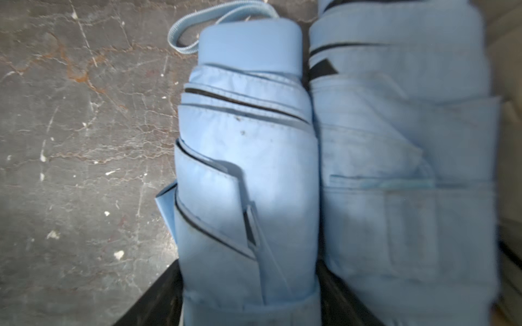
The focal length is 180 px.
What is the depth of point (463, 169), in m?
0.063
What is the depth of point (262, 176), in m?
0.070
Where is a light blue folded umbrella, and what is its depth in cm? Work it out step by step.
Pixel: (246, 169)
Opposite edges: (175, 165), (318, 163)
Span in the image = sqrt((318 - 175)**2 + (165 - 163)**2) = 143 px
Actual span ~ 6.0 cm
Distance from the camera = focal length * actual span / span in the image = 180 * 6.0 / 143 = 7.6 cm
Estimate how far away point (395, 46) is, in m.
0.069
